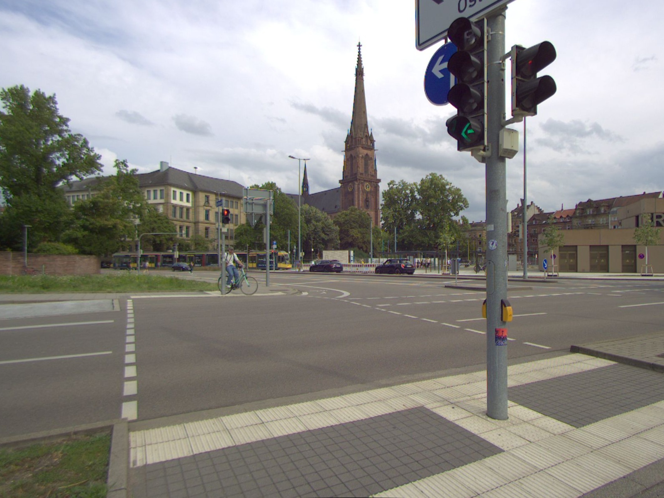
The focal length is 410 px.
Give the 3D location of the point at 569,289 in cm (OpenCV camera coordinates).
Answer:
(914, 151, 1516)

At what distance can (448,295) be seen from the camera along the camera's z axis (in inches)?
524

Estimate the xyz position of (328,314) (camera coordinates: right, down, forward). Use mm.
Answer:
(-52, 1429, 9318)

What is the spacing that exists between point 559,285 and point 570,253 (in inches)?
1227

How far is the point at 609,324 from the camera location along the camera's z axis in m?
8.04

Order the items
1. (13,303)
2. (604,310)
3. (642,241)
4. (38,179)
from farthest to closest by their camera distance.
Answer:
(38,179)
(642,241)
(13,303)
(604,310)

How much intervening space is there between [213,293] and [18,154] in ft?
181

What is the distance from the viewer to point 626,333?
646 cm

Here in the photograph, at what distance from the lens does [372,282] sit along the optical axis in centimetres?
2280

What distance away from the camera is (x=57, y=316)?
8.82m

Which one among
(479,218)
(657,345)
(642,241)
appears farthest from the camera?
(642,241)

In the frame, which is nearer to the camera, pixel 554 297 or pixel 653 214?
pixel 554 297

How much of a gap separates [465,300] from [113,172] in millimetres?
60004

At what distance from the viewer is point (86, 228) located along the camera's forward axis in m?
52.7

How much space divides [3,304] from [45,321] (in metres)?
3.64

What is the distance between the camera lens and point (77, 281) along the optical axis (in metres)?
17.3

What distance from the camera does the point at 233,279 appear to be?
16.0 meters

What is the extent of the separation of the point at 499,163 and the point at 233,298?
32.2 ft

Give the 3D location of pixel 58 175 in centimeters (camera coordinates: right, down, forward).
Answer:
(-3461, -894, 5425)

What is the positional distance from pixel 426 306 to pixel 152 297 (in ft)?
26.4

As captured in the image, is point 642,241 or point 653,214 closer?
point 642,241

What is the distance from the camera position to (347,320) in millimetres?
8521
